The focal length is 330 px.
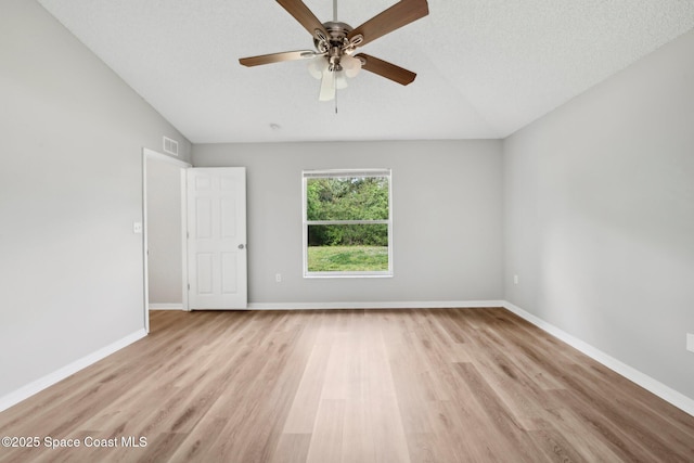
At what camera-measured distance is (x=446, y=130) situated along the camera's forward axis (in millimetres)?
4449

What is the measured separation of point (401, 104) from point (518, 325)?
2901 mm

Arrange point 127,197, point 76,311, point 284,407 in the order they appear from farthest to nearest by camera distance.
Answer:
point 127,197 > point 76,311 > point 284,407

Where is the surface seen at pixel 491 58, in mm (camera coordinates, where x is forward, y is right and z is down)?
(2906, 1271, -1524)

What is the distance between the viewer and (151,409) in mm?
2158

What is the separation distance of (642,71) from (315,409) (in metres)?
3.32

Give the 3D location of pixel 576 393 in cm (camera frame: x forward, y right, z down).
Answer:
(231, 160, 113)

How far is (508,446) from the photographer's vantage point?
1750 mm

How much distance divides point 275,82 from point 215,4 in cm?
97

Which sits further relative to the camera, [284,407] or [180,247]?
[180,247]

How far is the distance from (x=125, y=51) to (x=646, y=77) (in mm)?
4260

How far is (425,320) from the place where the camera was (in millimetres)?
4102

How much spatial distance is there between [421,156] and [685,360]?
340cm

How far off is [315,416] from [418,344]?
153 cm

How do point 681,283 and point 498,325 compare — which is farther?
point 498,325

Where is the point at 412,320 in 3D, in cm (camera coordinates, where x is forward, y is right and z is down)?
(412, 82, 111)

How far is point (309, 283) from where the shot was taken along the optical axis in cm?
475

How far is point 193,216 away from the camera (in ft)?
15.3

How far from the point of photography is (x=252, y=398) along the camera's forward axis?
2273mm

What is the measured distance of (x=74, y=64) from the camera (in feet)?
9.21

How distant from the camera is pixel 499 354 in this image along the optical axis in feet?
9.87

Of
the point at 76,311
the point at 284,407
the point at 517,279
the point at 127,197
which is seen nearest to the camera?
the point at 284,407

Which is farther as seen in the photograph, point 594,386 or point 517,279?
point 517,279
